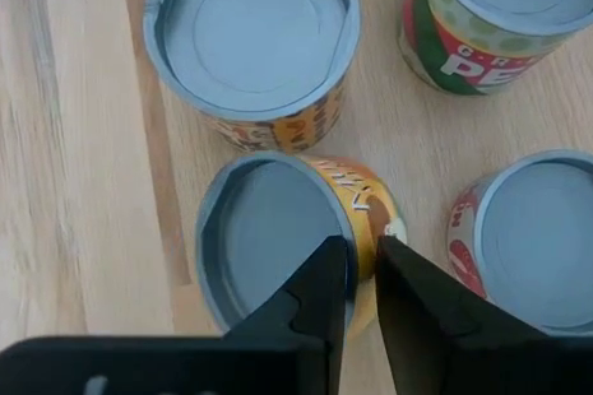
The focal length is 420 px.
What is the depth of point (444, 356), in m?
0.061
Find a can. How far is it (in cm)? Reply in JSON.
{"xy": [253, 18], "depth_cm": 13.1}
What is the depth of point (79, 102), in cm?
22.3
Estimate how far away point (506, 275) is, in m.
0.148
